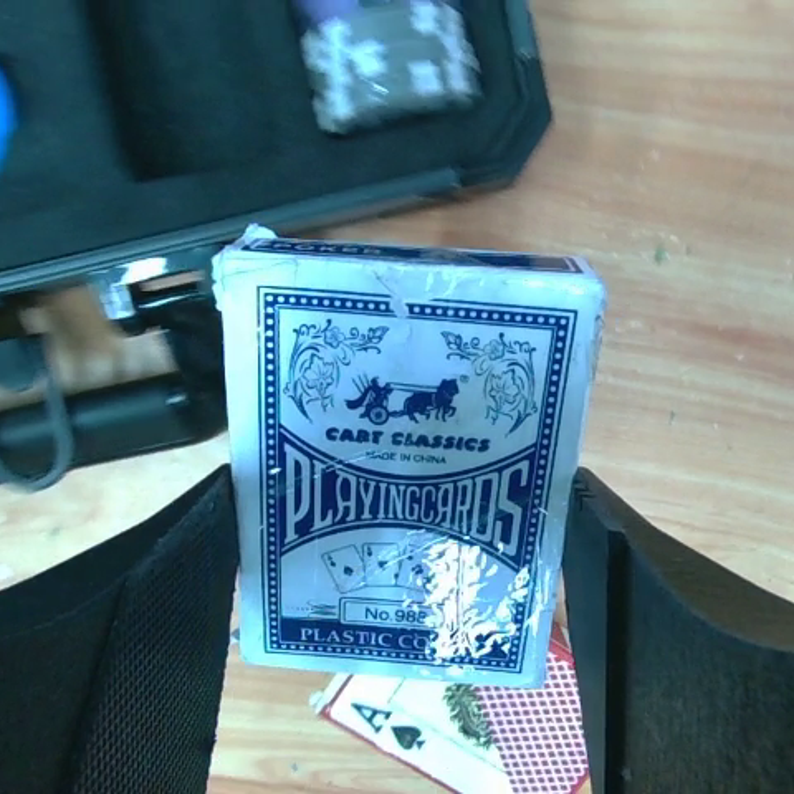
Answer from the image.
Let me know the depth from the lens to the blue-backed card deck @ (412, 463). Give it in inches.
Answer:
roughly 5.2in
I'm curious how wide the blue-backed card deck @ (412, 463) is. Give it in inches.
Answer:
roughly 2.5in
